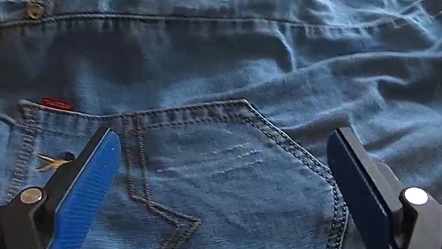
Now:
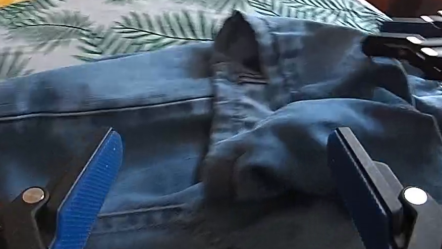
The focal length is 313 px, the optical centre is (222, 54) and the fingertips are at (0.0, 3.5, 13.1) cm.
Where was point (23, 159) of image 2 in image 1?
[96, 60]
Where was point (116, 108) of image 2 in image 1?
[189, 17]
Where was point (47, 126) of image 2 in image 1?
[125, 27]
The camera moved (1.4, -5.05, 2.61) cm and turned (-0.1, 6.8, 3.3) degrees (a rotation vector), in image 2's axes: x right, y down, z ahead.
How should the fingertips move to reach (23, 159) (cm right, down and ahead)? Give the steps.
Same point in image 1: (96, 60)
Lens distortion: too large to triangulate
Depth ≈ 13.8 cm
Right of the camera ≈ -10.9 cm
Down from the camera ≈ 5.7 cm
Offset = (right, down, depth) - fingertips = (-10.9, 5.7, 13.8) - (0.0, 3.5, 13.1) = (-10.9, 2.2, 0.7) cm
Between the fingers? no
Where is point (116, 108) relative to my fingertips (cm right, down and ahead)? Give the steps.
Same point in image 1: (189, 17)
Lens distortion: small
Without the rotation = (189, 17) rotated by (0.1, -6.8, -3.3) degrees = (149, 19)
Parallax in y = 19 - 108 = -89 px
Pixels from centre = 19 - 54 = -35 px
Depth = (focal length · move down - pixels from centre · move ahead) / parallax = (313 · (-5.05) - (-35) · 2.61) / (-89) = (-1580.65 - (-91.35)) / (-89) = -1489.3 / (-89) = 16.7 cm
Right of the camera ≈ -6.0 cm
Down from the camera ≈ 3.0 cm
Offset = (right, down, depth) - fingertips = (-6.0, 3.0, 16.7) - (0.0, 3.5, 13.1) = (-6.0, -0.5, 3.6) cm
Between the fingers? no
